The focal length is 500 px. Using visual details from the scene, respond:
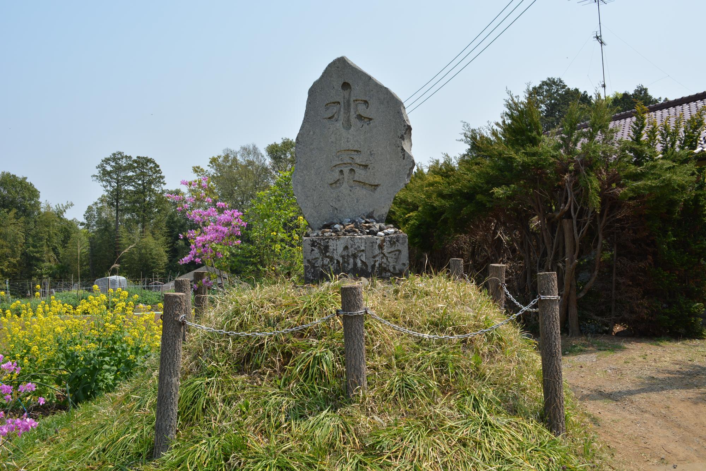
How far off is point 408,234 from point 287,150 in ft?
75.8

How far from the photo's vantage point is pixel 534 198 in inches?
313

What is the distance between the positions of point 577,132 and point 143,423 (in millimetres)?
6798

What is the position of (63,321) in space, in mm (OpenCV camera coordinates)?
(-3839, 1138, 6594)

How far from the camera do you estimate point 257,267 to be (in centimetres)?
760

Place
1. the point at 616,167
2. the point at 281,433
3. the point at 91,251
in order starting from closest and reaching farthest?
the point at 281,433
the point at 616,167
the point at 91,251

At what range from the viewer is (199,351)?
4.21 meters

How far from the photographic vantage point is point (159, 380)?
3.50 meters

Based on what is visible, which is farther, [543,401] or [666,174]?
[666,174]

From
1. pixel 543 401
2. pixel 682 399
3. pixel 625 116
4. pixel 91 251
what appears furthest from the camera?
pixel 91 251

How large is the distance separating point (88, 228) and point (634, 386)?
155ft

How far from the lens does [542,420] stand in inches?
154

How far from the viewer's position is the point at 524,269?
904cm

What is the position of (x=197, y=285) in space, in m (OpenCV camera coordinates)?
(-1.79, 0.58, 5.72)

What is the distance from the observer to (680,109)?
1430cm

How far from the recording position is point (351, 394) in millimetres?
3609

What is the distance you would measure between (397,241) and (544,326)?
2.16 metres

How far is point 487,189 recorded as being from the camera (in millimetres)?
8117

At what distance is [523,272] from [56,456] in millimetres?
7617

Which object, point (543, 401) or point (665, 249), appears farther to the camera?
point (665, 249)

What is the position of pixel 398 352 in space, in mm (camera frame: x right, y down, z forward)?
(367, 953, 4055)

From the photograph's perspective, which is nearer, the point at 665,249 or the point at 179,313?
the point at 179,313

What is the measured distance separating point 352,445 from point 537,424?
1479mm
